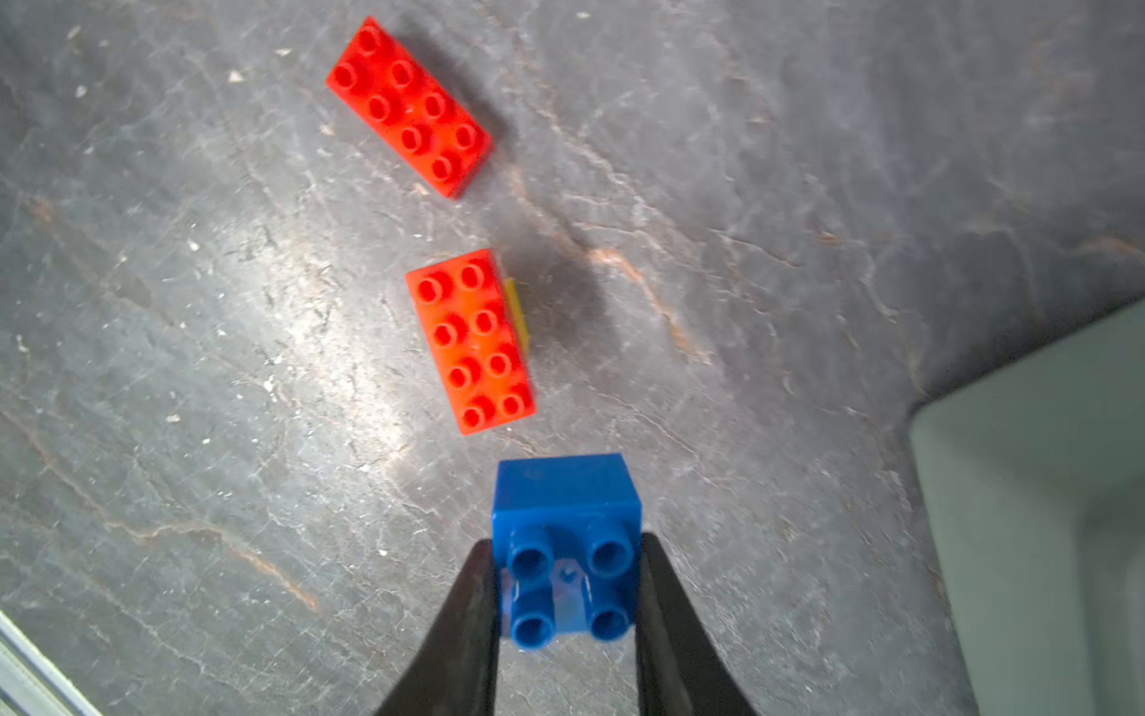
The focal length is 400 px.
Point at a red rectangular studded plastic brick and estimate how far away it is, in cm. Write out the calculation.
Pixel: (472, 342)
Opposite edges: (451, 259), (506, 423)
Size in the image = sqrt((506 - 451)^2 + (423 - 259)^2) = 173 px
Physical size: about 6.3 cm
Distance = focal length * physical size / size in the image = 400 * 6.3 / 173 = 14.6 cm
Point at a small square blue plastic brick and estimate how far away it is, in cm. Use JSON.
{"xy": [566, 497], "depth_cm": 8.7}
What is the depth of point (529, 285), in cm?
20.7
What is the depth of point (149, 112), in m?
0.180
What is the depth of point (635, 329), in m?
0.216
